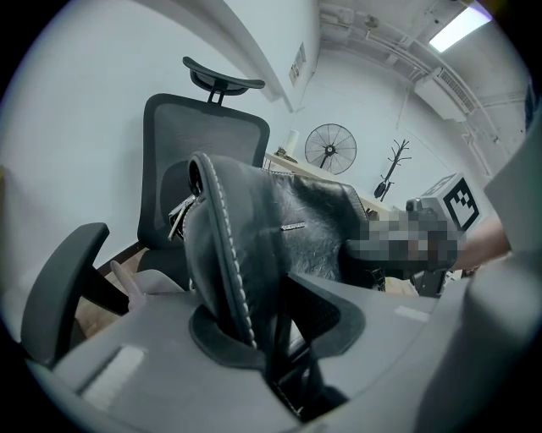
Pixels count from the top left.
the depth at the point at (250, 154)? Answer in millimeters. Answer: 510 millimeters.
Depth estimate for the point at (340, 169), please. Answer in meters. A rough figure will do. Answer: 1.71 meters.
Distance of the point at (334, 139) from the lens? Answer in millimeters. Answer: 1552 millimeters.
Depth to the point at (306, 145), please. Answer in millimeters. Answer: 1729 millimeters.
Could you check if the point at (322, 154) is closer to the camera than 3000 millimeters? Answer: Yes.
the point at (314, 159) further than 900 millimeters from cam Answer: Yes.
